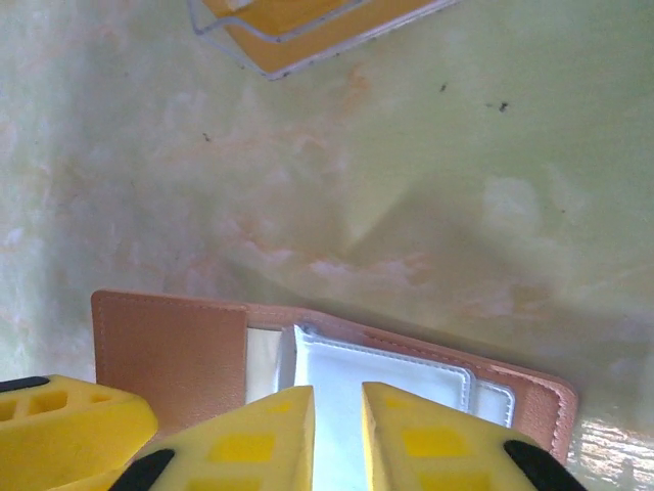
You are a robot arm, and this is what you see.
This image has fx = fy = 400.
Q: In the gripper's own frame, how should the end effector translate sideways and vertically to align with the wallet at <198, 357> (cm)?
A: left by 5.1 cm, down by 2.9 cm
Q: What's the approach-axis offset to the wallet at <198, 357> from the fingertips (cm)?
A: 5.0 cm
